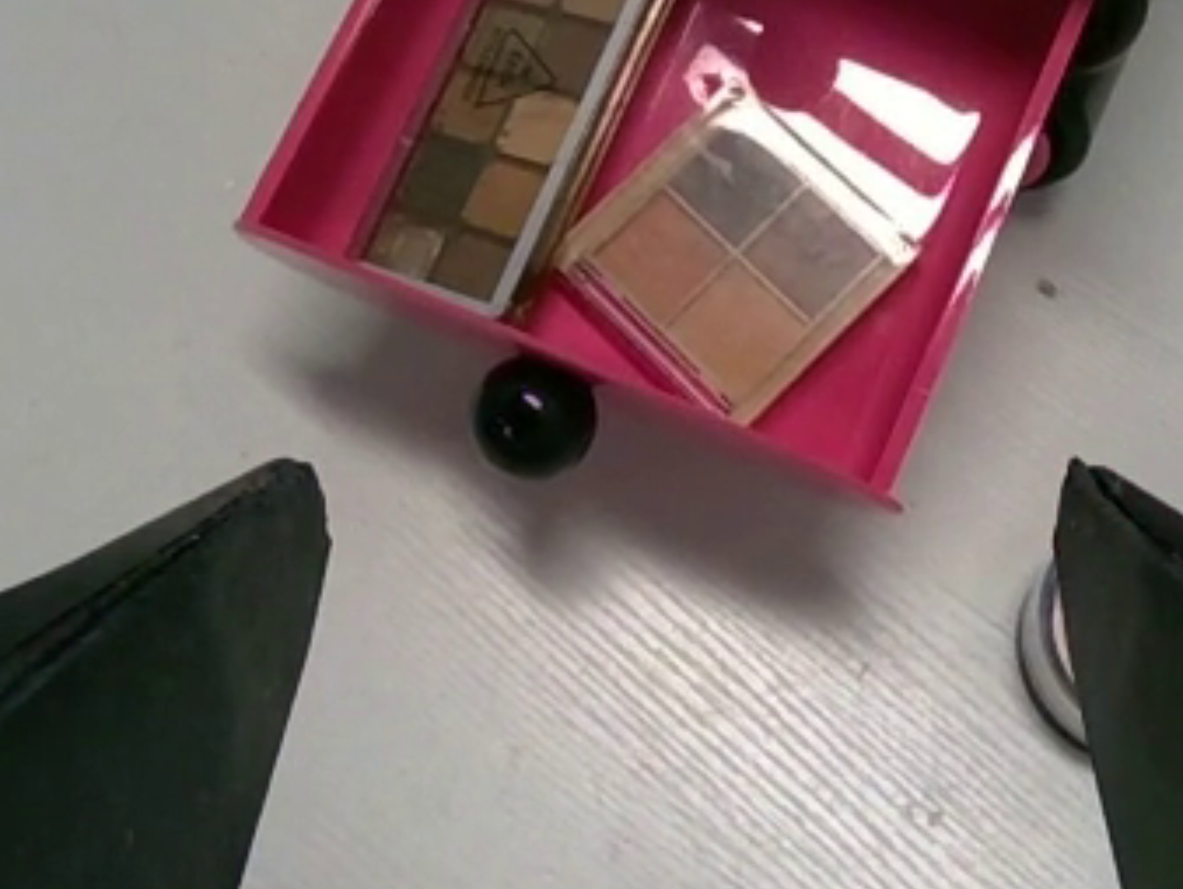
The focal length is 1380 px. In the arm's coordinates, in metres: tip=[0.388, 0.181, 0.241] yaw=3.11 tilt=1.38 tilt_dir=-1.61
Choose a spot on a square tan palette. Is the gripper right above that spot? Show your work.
Square tan palette: pixel (736, 232)
Going straight down, the gripper lands at: (694, 826)
Error right in the picture ≈ 0.008 m
Error up in the picture ≈ 0.133 m
Picture right, in the arm's axes = (cos(yaw), sin(yaw)) = (cos(3.11), sin(3.11)) = (-1.000, 0.032)
Picture up, in the arm's axes = (-sin(yaw), cos(yaw)) = (-0.032, -1.000)
Move = error right × picture right + error up × picture up = 0.008 × (-1.000, 0.032) + 0.133 × (-0.032, -1.000) = (-0.012, -0.133) m
Goal = tip + move = (0.388, 0.181) + (-0.012, -0.133) = (0.376, 0.048) m
Distance to move = √((-0.012)² + (-0.133)²) = 0.134 m
Lined up (within 0.02 m)? 0.134 ≥ 0.02, so no
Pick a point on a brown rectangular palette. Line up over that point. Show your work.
Brown rectangular palette: pixel (523, 75)
Going straight down, the gripper lands at: (694, 826)
Error right in the picture ≈ -0.049 m
Error up in the picture ≈ 0.176 m
Picture right, in the arm's axes = (cos(yaw), sin(yaw)) = (cos(3.11), sin(3.11)) = (-1.000, 0.032)
Picture up, in the arm's axes = (-sin(yaw), cos(yaw)) = (-0.032, -1.000)
Move = error right × picture right + error up × picture up = -0.049 × (-1.000, 0.032) + 0.176 × (-0.032, -1.000) = (0.043, -0.178) m
Goal = tip + move = (0.388, 0.181) + (0.043, -0.178) = (0.431, 0.003) m
Distance to move = √(0.043² + (-0.178)²) = 0.183 m
Lined up before the move (within 0.02 m)? 0.183 ≥ 0.02, so no
